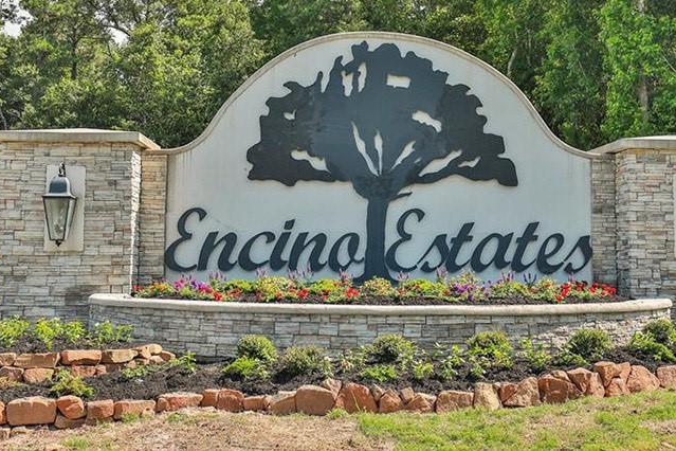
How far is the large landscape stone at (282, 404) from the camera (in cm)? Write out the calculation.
Edge pixels: (268, 406), (296, 406)
Real size ~ 23.0 cm
Size in the image = 296 - 268 = 28 px
Focal length ~ 750 px
Distance = focal length * real size / size in the image = 750 * 23.0 / 28 = 616.1 cm
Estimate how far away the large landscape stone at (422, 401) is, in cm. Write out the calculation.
Edge pixels: (405, 403), (434, 403)
Real size ~ 23.0 cm
Size in the image = 434 - 405 = 29 px
Distance = focal length * real size / size in the image = 750 * 23.0 / 29 = 594.8 cm
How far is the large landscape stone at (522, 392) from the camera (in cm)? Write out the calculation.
Edge pixels: (500, 392), (539, 392)
Real size ~ 32.6 cm
Size in the image = 539 - 500 = 39 px
Distance = focal length * real size / size in the image = 750 * 32.6 / 39 = 626.9 cm
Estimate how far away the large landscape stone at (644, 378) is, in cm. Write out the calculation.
Edge pixels: (626, 383), (659, 382)
Real size ~ 29.6 cm
Size in the image = sqrt((659 - 626)**2 + (383 - 382)**2) = 33 px
Distance = focal length * real size / size in the image = 750 * 29.6 / 33 = 672.7 cm
